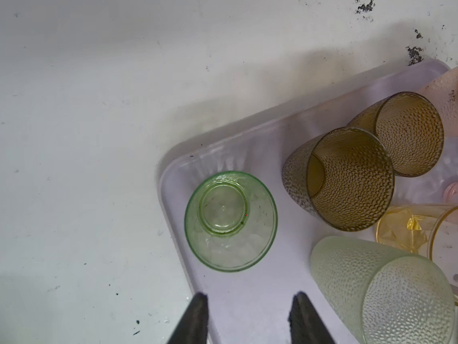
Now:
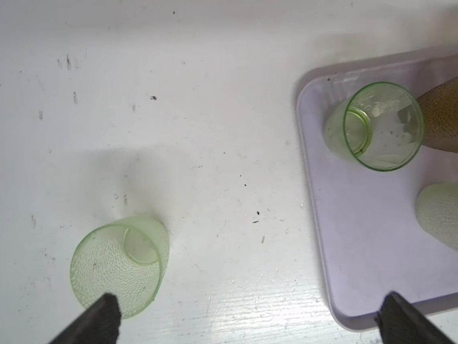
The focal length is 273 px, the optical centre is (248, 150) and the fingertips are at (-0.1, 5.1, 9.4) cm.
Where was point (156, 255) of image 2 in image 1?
out of view
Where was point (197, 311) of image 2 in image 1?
out of view
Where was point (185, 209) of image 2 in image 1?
[46, 343]
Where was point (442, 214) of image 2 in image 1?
[324, 282]
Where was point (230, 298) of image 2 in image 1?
out of view
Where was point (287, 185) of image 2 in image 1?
[167, 281]
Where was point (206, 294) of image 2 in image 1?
out of view
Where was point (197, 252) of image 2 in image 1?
out of view
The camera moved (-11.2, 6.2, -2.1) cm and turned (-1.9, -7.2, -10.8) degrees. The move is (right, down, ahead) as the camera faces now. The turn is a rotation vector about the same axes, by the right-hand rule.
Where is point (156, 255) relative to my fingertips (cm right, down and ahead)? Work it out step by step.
Match in image 1: out of view, so can't triangulate
Estimated depth ≈ 22.2 cm
Right of the camera ≈ -7.5 cm
Down from the camera ≈ 8.0 cm
From the fingertips = (right, down, depth) − fingertips = (-7.5, 8.0, 22.2) − (-0.1, 5.1, 9.4) = (-7.4, 2.9, 12.8) cm
Between the fingers? no
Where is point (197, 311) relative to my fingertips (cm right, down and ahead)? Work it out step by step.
Match in image 1: out of view, so can't triangulate
Estimated depth ≈ 30.2 cm
Right of the camera ≈ -5.8 cm
Down from the camera ≈ 16.8 cm
From the fingertips = (right, down, depth) − fingertips = (-5.8, 16.8, 30.2) − (-0.1, 5.1, 9.4) = (-5.7, 11.7, 20.8) cm
Between the fingers? no
